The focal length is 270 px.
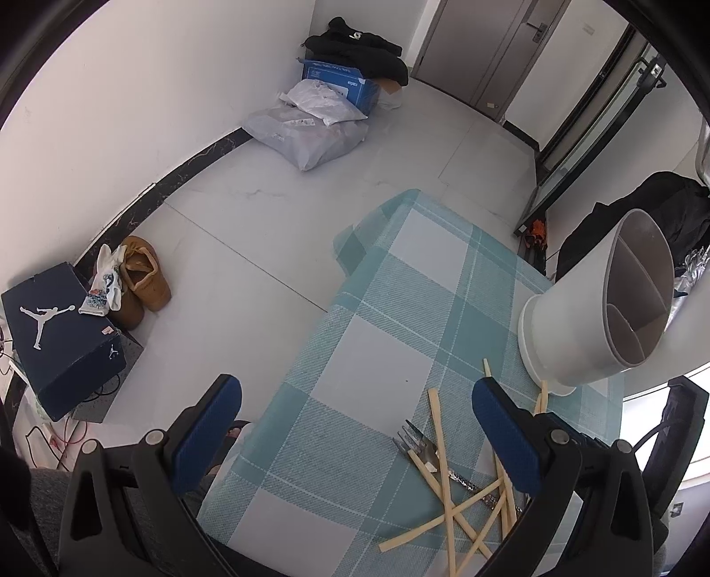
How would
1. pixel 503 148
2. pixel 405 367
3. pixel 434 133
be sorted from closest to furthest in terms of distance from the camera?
pixel 405 367
pixel 434 133
pixel 503 148

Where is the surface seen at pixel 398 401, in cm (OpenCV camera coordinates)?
(3.2, 7.2, 19.2)

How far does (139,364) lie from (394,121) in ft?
4.919

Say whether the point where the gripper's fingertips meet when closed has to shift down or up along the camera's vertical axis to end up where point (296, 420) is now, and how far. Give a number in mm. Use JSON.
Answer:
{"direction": "down", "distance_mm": 44}

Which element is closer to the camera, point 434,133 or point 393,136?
point 393,136

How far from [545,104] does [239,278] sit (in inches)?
96.95

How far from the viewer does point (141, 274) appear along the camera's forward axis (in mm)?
516

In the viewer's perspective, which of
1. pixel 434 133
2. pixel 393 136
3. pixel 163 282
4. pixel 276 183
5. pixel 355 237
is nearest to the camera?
pixel 355 237

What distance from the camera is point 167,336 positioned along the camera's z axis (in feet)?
1.823

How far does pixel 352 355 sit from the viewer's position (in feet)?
0.651

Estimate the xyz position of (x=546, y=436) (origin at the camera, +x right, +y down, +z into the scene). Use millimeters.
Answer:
(58, 40, 61)

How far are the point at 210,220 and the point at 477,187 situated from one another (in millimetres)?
1110

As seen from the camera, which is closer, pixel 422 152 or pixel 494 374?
pixel 494 374

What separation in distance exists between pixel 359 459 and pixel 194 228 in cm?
78.1

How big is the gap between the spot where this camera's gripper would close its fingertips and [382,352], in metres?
0.078

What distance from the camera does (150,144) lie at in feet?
1.730

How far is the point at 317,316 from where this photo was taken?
0.669 m

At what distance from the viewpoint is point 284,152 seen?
0.843 metres

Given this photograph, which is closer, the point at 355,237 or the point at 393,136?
the point at 355,237

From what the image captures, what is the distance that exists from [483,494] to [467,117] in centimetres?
219.8

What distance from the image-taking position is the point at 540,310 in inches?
8.64

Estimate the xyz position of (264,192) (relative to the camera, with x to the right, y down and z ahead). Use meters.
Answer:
(-0.288, -0.355, 0.797)

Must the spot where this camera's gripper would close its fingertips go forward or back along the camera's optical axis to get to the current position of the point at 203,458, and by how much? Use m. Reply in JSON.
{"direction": "back", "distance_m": 0.064}

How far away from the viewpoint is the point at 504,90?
4.762 feet

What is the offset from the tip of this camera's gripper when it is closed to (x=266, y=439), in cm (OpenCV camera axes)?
(-5.8, 5.5, 2.8)

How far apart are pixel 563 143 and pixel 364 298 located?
6.932ft

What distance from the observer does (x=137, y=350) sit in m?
0.497
